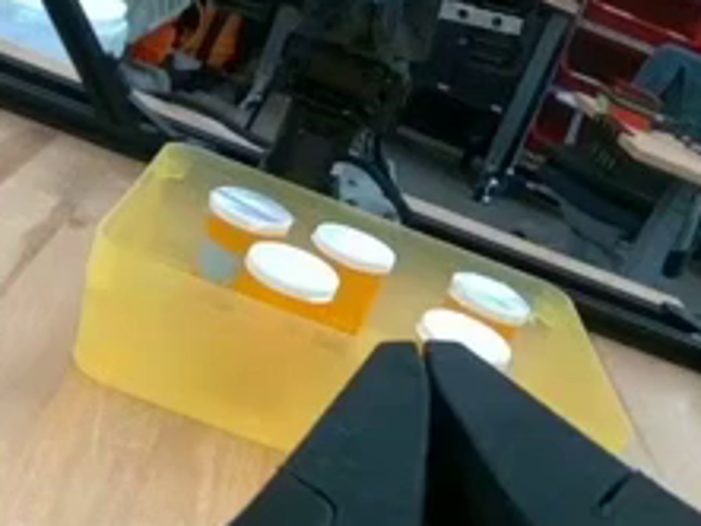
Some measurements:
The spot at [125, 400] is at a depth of 46 centimetres.
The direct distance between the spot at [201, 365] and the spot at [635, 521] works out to 39 centimetres.
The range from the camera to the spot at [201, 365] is 45 centimetres.
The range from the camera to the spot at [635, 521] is 7 centimetres.
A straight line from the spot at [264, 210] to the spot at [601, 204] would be 326 centimetres long.
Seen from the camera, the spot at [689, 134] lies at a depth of 324 centimetres.
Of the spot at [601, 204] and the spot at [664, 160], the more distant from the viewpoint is the spot at [601, 204].
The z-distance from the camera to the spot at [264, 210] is 54 centimetres.
